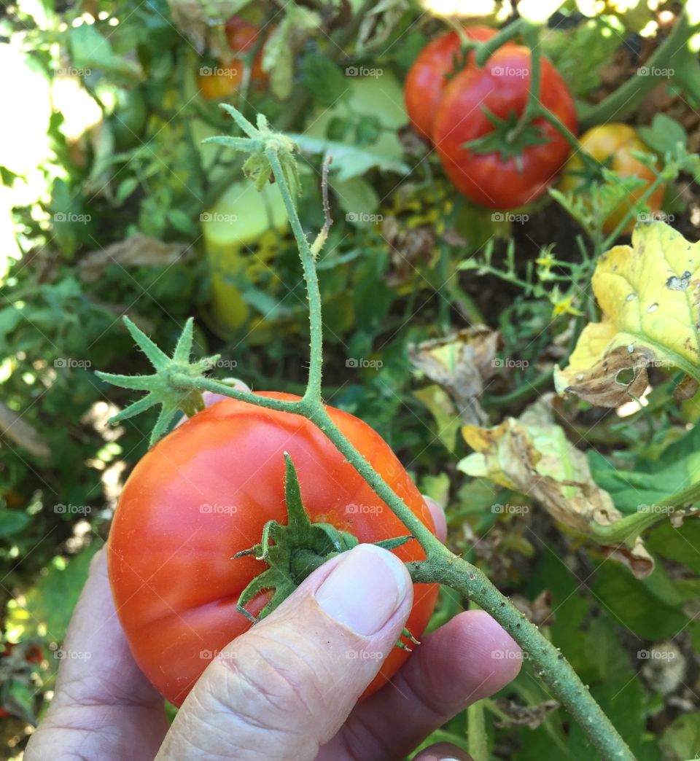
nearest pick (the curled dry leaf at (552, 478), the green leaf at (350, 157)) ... curled dry leaf
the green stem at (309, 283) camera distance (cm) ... 27
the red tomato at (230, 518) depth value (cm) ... 28
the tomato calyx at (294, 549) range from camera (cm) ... 28
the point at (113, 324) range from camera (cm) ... 46
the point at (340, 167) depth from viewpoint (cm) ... 46
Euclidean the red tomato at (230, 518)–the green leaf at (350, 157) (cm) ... 23
